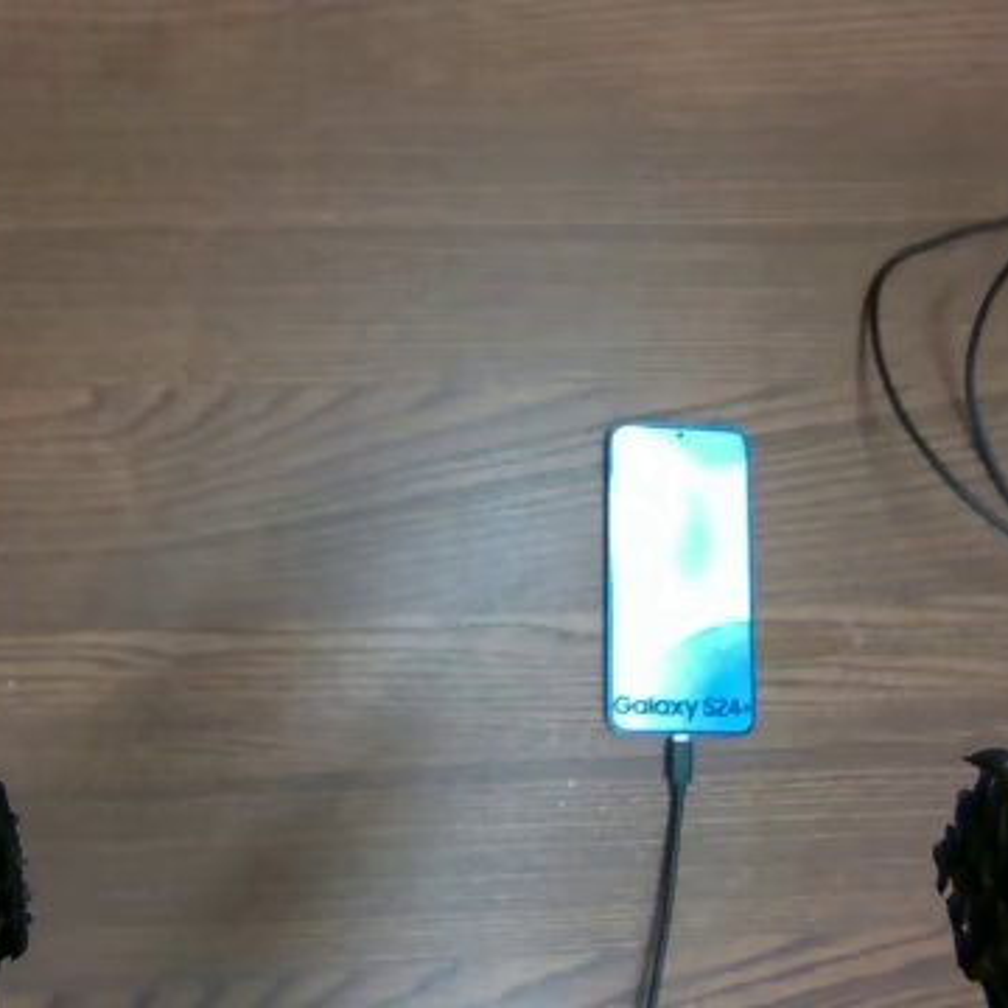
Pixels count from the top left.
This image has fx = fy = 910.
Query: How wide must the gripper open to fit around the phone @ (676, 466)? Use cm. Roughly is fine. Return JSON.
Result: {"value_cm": 8}
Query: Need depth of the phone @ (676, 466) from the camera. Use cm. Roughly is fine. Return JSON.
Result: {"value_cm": 47}
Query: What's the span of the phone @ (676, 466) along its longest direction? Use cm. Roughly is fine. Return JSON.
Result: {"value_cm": 15}
